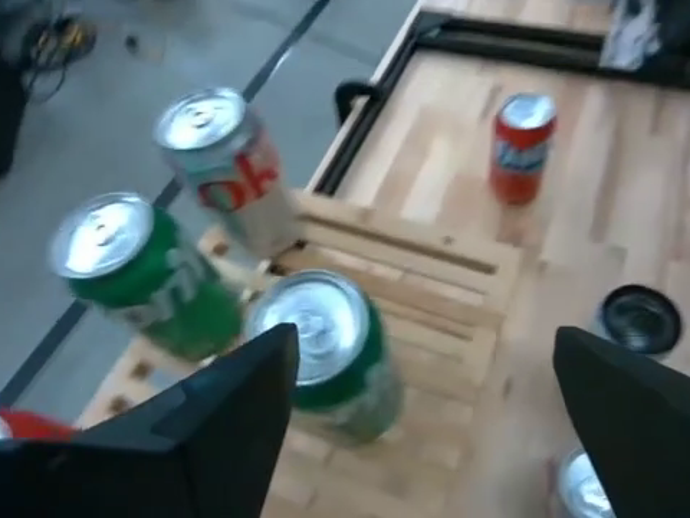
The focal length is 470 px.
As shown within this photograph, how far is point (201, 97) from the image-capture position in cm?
30.1

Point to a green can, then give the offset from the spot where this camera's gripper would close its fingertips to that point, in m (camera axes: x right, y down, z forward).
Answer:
(331, 353), offset (-0.025, 0.019, 0.087)

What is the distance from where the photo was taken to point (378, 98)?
67.2cm

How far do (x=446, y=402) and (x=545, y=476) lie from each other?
190 mm

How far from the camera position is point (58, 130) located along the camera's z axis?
7.123 ft

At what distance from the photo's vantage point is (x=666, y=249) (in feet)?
1.60

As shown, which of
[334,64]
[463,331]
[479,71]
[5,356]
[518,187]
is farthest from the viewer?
[334,64]

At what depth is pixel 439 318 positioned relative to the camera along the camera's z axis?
1.067ft

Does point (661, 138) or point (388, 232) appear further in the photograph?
point (661, 138)

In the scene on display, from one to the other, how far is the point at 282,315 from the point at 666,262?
1.536 ft

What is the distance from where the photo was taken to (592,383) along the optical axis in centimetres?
8.5

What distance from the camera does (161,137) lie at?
0.29 meters

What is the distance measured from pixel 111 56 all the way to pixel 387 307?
2.60 metres

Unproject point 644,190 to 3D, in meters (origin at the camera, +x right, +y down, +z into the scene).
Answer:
(0.362, -0.083, 0.530)

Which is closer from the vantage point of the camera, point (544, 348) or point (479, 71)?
point (544, 348)

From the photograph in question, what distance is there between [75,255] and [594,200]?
52.9 cm

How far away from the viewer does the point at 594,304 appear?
473mm

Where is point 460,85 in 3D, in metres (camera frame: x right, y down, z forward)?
(0.172, -0.257, 0.679)
